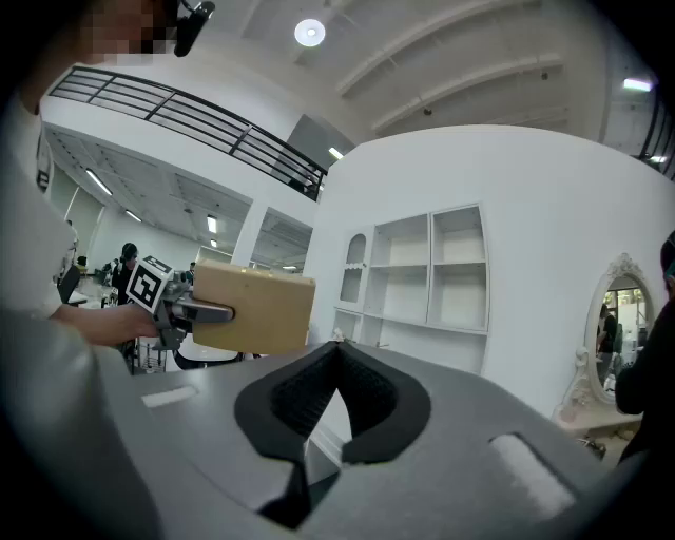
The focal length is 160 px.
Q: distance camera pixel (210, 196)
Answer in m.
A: 2.187 m
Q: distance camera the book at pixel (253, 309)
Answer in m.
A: 0.253 m
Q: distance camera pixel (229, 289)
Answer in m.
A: 0.241 m
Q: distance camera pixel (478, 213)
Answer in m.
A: 0.678 m
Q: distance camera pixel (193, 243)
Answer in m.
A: 4.621 m
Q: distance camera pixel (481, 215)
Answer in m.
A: 0.616 m
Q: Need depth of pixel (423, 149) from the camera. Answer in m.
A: 1.249 m
